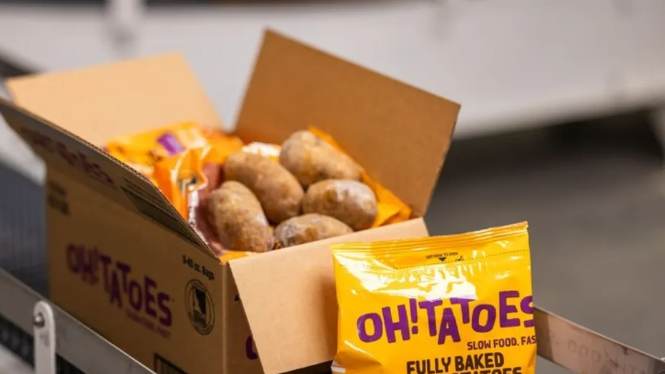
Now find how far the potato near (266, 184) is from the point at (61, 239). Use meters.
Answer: 0.28 metres.
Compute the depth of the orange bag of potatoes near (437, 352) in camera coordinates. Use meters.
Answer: 1.48 metres.
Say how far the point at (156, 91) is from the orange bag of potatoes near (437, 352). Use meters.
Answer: 0.59 metres.
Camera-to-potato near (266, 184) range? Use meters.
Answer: 1.66 metres.
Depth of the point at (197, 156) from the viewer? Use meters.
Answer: 1.70 metres.
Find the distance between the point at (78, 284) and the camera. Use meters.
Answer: 1.76 metres.
